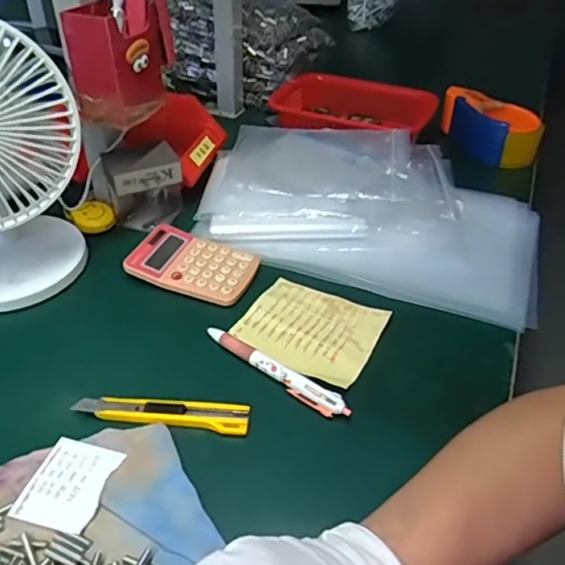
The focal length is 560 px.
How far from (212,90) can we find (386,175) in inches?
14.85

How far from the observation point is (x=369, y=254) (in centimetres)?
56.7

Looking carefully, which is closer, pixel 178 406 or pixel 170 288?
pixel 178 406

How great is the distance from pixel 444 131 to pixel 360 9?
22.49 inches

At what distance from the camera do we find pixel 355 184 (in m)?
0.606

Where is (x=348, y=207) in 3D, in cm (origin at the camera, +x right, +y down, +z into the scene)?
(6.9, -7.8, 58.6)

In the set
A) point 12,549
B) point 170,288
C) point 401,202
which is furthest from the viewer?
point 401,202

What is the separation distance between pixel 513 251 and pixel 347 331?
219 millimetres

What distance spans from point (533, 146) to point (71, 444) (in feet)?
2.140

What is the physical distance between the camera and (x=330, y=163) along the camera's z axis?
0.641m

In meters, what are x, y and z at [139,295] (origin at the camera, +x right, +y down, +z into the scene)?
(-0.138, 0.012, 0.548)

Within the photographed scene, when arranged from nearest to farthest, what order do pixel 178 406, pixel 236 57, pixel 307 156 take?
pixel 178 406 < pixel 307 156 < pixel 236 57

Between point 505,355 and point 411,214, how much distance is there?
181 mm

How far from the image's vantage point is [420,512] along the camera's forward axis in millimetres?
306

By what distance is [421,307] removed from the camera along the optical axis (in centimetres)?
52.7

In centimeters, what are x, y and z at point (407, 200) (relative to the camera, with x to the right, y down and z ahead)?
(13.1, -8.6, 58.7)

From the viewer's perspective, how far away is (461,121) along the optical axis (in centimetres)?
73.6

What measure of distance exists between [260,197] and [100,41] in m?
0.210

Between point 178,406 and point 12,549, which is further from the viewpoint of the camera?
point 178,406

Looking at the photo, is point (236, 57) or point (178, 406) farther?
point (236, 57)

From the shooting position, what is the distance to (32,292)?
52.3cm

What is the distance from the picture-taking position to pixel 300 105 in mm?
837

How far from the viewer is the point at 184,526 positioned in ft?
1.179
